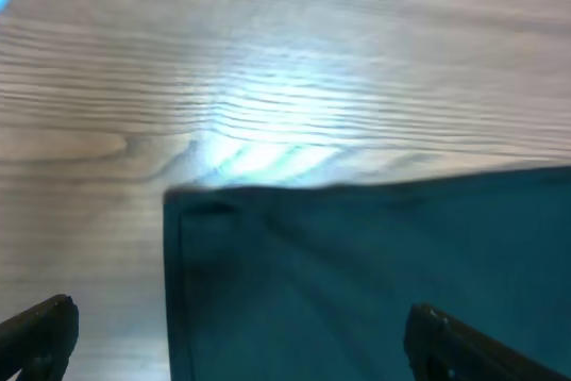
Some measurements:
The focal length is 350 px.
How far are the fingers' ends from the black garment seen at (302, 267)?
Roughly 5.2 inches.
